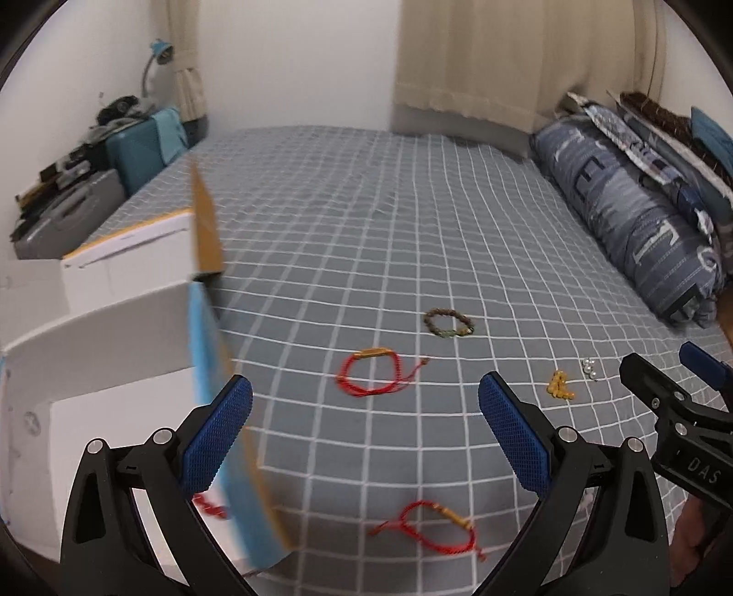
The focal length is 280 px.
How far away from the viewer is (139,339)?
8.63 inches

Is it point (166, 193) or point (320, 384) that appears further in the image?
point (166, 193)

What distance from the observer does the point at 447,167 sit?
804 millimetres

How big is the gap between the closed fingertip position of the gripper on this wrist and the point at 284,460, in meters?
0.166

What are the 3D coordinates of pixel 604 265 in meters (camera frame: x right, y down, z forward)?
(0.624, -0.093, 0.531)

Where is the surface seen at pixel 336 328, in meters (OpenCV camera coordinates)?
(-0.034, 0.033, 0.346)

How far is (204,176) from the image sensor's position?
73.5 cm

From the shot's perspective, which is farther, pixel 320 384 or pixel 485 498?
pixel 320 384

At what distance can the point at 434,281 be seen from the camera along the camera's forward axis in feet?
1.405

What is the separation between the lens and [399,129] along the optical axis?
962 mm

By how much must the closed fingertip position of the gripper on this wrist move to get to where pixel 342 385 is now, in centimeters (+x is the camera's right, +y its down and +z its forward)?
(-2.3, 5.4, 15.3)

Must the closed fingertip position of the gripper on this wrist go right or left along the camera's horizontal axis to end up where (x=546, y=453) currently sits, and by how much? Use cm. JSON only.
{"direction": "right", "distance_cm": 5.0}

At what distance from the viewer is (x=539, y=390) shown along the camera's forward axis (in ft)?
0.933

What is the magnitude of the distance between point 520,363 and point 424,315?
144 mm

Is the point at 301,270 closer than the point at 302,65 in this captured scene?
Yes

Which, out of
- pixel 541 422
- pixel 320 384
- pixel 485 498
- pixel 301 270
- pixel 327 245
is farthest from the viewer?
pixel 327 245

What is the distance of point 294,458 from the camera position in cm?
22.7

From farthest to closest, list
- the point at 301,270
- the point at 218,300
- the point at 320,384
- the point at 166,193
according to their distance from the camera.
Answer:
the point at 166,193 > the point at 301,270 > the point at 218,300 > the point at 320,384

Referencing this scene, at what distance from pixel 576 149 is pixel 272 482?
3.619 ft

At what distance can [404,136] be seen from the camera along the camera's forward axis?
0.929 metres

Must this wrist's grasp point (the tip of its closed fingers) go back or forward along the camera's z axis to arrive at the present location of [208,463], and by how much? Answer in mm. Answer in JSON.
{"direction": "back", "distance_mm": 65}

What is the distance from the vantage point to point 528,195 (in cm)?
74.3

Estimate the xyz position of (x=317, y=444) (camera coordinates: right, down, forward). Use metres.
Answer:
(-0.044, 0.135, 0.238)

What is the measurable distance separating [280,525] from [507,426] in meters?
0.217

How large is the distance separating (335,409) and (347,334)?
0.100 metres

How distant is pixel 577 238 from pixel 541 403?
0.596 metres

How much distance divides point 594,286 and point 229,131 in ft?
4.634
